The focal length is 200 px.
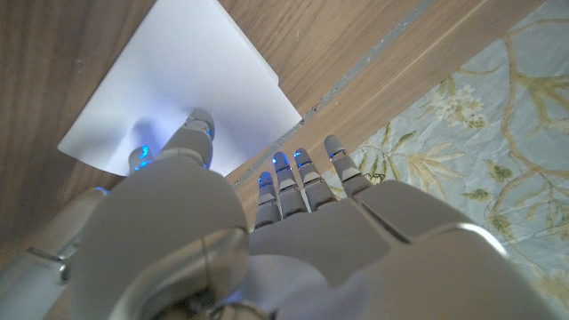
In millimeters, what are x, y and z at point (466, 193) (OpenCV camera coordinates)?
(345, 49, 368)

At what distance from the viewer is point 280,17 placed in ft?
0.470

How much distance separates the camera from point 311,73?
0.204m

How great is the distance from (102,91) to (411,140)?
19.10 inches

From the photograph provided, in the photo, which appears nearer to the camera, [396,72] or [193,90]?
[193,90]

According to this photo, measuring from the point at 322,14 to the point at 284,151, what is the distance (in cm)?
18.4

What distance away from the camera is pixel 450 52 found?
12.24 inches

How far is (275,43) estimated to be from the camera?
15.8 centimetres

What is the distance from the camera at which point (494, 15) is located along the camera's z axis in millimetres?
285

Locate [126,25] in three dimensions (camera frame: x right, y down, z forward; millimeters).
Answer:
(-83, -69, 108)

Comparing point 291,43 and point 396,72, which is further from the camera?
point 396,72

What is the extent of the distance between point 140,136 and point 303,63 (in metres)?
0.150

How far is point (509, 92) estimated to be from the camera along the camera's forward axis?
1.138 ft

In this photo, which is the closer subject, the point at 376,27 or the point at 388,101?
the point at 376,27

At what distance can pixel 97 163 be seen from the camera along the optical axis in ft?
0.520

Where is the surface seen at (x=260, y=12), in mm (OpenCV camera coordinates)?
(-14, -94, 135)

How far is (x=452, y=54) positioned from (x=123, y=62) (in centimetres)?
43.8

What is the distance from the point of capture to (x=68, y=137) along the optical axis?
0.138m

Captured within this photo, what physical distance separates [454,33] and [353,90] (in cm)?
15.9

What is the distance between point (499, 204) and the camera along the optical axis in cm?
34.5

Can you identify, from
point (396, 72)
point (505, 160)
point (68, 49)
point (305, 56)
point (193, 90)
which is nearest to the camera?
point (68, 49)

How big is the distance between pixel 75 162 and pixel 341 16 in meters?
0.241

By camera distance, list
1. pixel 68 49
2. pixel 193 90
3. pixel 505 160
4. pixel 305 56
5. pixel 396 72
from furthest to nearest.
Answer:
pixel 505 160 > pixel 396 72 > pixel 305 56 > pixel 193 90 > pixel 68 49
